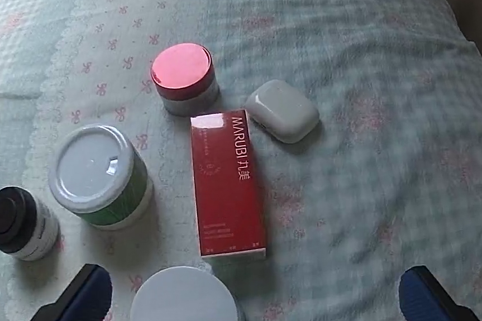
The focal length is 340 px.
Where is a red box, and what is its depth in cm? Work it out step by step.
Location: (228, 202)
Edges: (194, 189), (257, 183)
Span in the image = √((257 - 194)² + (189 - 183)²) = 63 px
Physical span ≈ 4.2 cm
Depth = focal length · physical span / span in the image = 340 · 4.2 / 63 = 22.7 cm
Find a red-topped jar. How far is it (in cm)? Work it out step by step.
Location: (182, 71)
Edges: (155, 87), (214, 72)
Span in the image = √((214 - 155)² + (87 - 72)²) = 61 px
Physical span ≈ 5.0 cm
Depth = focal length · physical span / span in the image = 340 · 5.0 / 61 = 27.9 cm
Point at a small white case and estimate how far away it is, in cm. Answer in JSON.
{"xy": [275, 106], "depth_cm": 27.7}
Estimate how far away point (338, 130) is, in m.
0.282
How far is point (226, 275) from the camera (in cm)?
23.9
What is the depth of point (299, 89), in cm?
30.2
